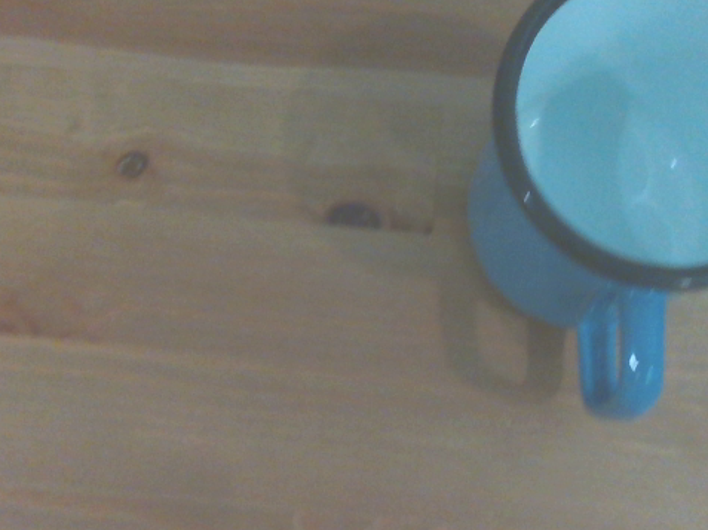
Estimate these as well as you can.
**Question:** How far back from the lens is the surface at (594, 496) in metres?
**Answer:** 0.286 m

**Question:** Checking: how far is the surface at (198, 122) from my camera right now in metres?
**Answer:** 0.316 m

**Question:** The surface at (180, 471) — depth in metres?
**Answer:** 0.283 m

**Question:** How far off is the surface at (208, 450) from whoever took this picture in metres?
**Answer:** 0.285 m

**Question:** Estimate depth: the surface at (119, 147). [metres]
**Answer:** 0.313 m

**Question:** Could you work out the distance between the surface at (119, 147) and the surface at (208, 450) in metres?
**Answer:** 0.109 m

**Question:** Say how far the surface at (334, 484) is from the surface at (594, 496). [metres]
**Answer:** 0.083 m

